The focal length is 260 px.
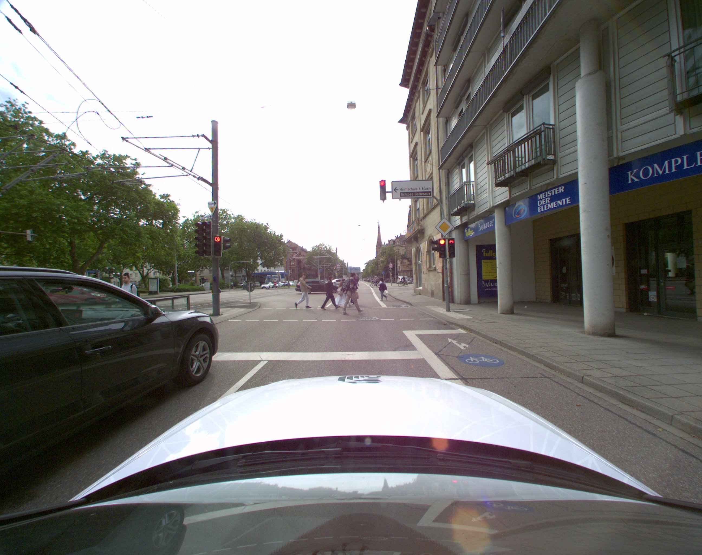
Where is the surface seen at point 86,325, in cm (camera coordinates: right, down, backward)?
(-238, 44, -232)

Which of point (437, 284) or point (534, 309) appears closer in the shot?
point (534, 309)

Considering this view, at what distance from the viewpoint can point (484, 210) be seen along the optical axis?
33.9 feet

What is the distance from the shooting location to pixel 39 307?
202 cm

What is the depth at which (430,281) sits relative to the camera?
57.7 ft

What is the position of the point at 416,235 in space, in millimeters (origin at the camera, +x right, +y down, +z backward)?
(4660, -3071, -20118)

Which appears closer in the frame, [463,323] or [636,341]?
[636,341]

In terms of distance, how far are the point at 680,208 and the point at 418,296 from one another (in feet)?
42.9

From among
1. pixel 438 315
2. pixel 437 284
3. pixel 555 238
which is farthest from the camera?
pixel 437 284

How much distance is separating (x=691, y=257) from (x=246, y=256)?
248ft

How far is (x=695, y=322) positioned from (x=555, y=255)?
5991mm

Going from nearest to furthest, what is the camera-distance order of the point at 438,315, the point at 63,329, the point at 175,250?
the point at 63,329 → the point at 438,315 → the point at 175,250

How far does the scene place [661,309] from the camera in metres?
9.17

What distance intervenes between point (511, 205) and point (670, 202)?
393 centimetres

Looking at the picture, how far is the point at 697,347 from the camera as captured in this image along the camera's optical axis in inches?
182

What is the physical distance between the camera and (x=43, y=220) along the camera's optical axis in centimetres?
2561

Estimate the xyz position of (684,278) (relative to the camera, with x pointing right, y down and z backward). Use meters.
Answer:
(9.41, 0.07, -7.53)

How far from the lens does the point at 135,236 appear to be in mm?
30438

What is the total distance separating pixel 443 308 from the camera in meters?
12.1

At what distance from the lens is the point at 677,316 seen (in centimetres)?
757

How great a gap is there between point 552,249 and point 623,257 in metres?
3.46

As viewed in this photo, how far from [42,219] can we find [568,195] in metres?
38.6
